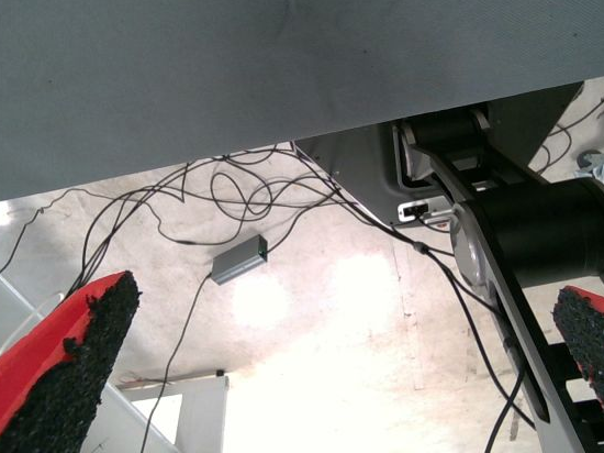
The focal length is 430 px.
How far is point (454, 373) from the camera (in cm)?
180.1
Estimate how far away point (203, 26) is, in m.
0.194
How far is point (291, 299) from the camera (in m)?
1.475
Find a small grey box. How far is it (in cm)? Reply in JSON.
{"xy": [238, 258], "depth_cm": 131.7}
